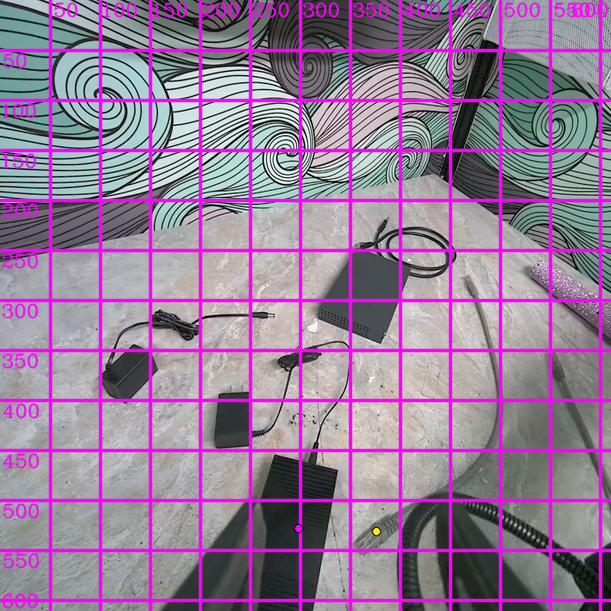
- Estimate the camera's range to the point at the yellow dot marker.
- 33.0 cm
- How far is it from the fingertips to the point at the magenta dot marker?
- 24.8 cm
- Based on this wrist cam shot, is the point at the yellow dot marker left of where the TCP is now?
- No
